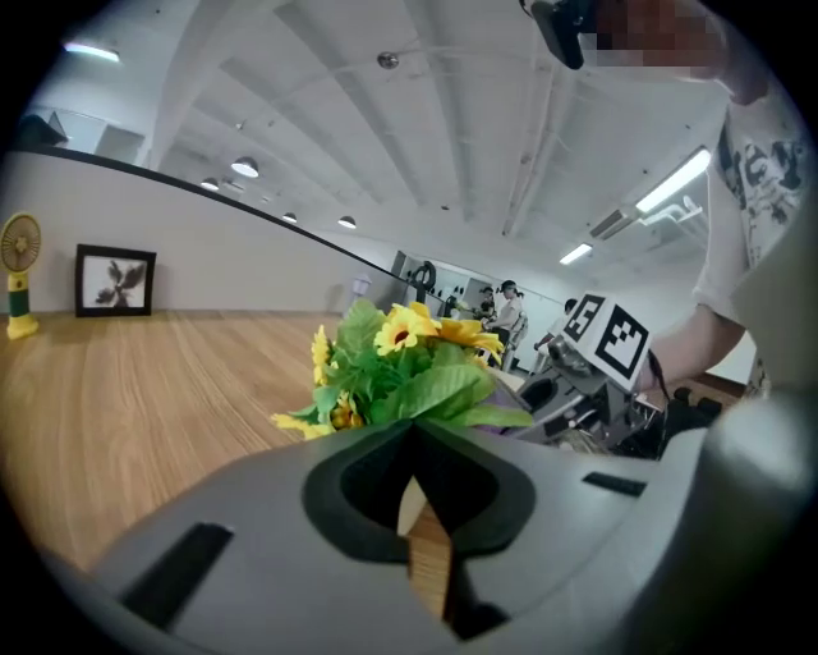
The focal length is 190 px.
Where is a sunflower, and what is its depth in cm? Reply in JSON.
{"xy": [404, 324], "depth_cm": 13.2}
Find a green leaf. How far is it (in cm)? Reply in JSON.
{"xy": [481, 415], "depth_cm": 11.4}
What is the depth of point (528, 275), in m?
4.85
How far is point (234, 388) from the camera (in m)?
0.18
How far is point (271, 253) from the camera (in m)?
0.43
